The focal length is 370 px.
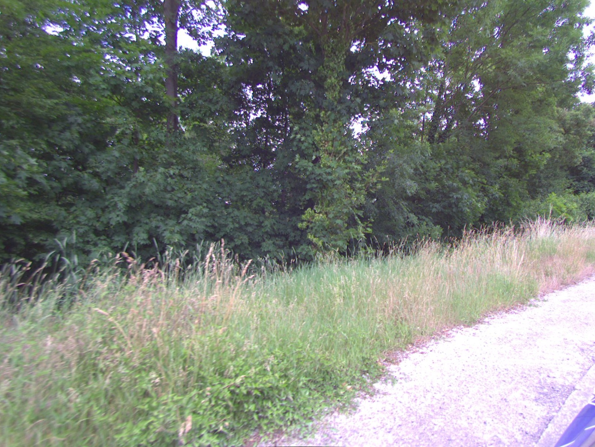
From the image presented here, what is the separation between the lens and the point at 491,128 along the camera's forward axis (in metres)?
14.9

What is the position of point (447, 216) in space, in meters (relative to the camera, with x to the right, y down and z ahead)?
(5.95, -0.28, 14.47)

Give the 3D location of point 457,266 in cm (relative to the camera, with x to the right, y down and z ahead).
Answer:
(260, 66, 598)

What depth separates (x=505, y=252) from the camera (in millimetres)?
8953

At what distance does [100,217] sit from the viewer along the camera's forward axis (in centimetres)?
774

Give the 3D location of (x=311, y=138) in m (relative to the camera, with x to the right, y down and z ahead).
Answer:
(0.30, -1.79, 8.08)

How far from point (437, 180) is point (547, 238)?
420 cm

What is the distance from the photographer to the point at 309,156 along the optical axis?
326 inches

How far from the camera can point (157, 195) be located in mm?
7945

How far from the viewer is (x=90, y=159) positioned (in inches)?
325

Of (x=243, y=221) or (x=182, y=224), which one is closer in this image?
(x=182, y=224)

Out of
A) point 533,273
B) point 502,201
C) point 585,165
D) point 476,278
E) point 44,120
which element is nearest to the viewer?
point 476,278

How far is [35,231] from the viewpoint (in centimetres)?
728

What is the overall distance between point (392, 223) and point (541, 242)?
14.7 feet

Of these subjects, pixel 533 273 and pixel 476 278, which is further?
pixel 533 273

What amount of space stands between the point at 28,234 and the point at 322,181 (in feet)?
19.3

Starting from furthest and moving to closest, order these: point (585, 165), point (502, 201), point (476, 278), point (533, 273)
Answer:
point (585, 165) > point (502, 201) > point (533, 273) > point (476, 278)

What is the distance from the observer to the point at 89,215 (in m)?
7.53

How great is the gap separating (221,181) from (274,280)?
3.21m

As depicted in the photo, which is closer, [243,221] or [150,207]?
[150,207]

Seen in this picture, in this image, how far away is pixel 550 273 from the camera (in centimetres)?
763

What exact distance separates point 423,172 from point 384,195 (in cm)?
290

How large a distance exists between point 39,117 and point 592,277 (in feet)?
42.0
